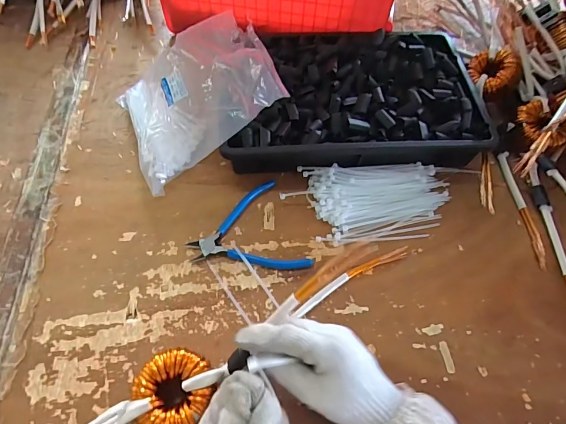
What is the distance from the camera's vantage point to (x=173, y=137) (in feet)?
1.604

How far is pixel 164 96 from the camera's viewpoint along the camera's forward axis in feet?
1.607

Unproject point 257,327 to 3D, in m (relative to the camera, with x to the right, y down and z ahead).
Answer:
(-0.023, 0.102, 0.329)

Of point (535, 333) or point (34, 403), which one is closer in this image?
point (34, 403)

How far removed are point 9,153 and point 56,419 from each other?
36.7 cm

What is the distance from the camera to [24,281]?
1.412 ft

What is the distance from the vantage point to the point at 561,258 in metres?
0.463

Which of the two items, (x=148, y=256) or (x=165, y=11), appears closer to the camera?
(x=148, y=256)

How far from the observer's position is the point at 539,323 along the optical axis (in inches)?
16.86

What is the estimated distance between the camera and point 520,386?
39.8cm

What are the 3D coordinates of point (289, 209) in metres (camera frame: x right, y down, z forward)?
(0.009, -0.003, 0.498)

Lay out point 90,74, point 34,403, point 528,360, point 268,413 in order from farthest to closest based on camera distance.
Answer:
point 90,74
point 528,360
point 34,403
point 268,413

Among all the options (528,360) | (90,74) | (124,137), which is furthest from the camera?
(90,74)

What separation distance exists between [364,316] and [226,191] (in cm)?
23.8

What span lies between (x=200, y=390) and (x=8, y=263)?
28.4 cm

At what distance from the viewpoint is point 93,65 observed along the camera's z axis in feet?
2.058

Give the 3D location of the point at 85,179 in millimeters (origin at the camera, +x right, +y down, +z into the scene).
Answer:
(-271, -45, 510)

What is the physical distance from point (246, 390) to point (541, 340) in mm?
343

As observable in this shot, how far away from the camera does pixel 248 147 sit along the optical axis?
0.478 meters

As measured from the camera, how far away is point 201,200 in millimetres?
498

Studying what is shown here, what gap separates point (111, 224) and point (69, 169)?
0.380 ft

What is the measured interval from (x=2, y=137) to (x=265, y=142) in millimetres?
391
